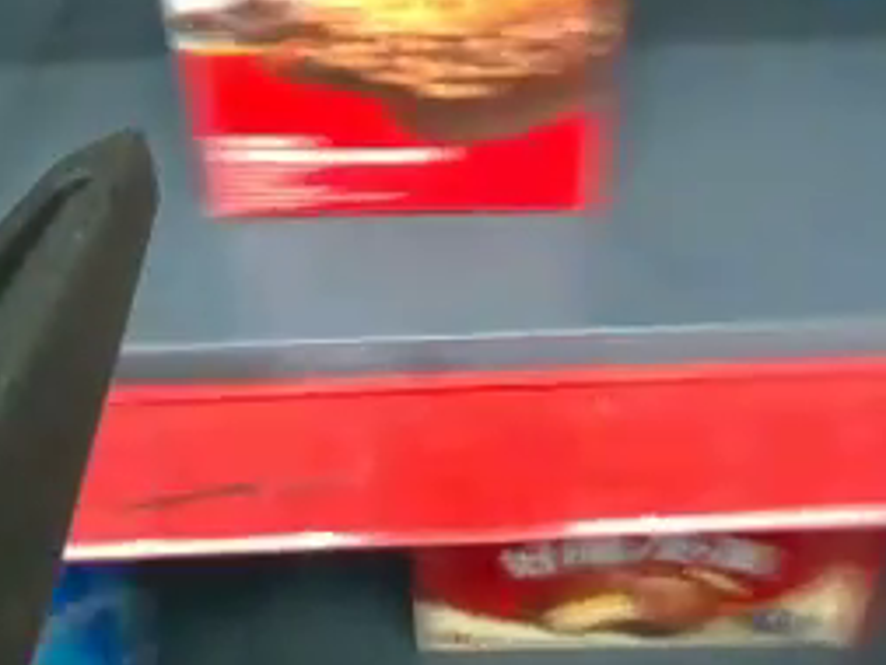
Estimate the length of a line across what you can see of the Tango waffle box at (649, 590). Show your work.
Real size ~ 26.5 cm
Endpoints: (414, 595), (876, 586)
Size in the image = sqrt((876 - 414)**2 + (595 - 586)**2) = 462 px
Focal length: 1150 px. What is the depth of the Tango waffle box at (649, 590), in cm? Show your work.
Distance from the camera = focal length * real size / size in the image = 1150 * 26.5 / 462 = 66.0 cm
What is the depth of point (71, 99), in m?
0.362
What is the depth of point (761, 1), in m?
0.419
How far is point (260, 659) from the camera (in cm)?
65.7
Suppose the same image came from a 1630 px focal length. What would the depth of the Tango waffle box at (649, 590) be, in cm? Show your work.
Distance from the camera = focal length * real size / size in the image = 1630 * 26.5 / 462 = 93.5 cm
